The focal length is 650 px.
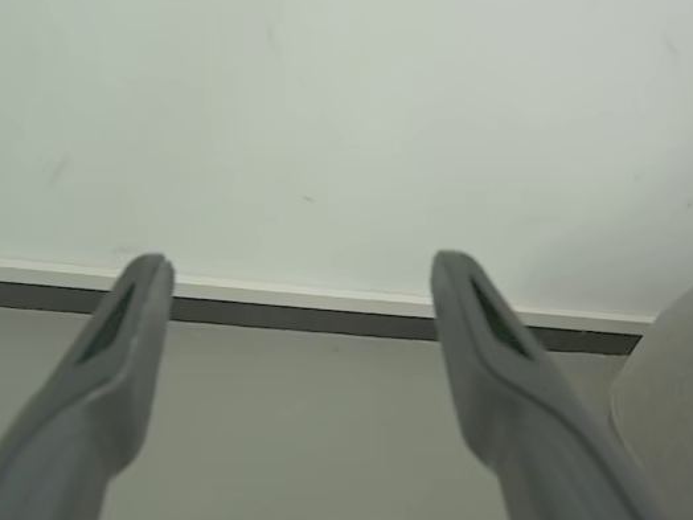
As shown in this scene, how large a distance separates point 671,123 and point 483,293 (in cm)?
78.0

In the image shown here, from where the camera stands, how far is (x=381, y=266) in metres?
0.826

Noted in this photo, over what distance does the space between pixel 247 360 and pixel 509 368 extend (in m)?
0.737

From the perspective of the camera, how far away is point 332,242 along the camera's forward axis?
790mm

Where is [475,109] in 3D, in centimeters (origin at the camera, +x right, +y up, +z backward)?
(14.1, 16.7, -71.5)

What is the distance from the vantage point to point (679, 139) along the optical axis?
787mm

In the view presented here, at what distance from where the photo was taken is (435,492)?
0.713m

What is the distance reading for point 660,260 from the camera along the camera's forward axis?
90.1cm

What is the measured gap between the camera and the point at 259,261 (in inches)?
31.04

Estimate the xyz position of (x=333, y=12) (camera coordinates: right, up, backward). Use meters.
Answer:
(-0.012, 0.245, -0.625)

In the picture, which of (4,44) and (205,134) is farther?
(205,134)

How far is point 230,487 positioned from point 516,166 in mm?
477

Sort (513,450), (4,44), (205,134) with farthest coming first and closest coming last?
(205,134), (4,44), (513,450)

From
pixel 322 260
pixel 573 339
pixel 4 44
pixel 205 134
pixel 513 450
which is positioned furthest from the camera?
pixel 573 339

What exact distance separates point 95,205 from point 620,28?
0.601 metres

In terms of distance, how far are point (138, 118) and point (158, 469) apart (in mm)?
360

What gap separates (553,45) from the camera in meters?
0.688

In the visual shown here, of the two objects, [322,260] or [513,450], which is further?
[322,260]

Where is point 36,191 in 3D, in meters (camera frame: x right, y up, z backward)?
(-0.342, 0.076, -0.679)

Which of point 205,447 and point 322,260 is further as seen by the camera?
point 322,260

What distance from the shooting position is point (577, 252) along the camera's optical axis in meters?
0.867

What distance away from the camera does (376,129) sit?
71.0cm

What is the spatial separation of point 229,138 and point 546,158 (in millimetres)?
370
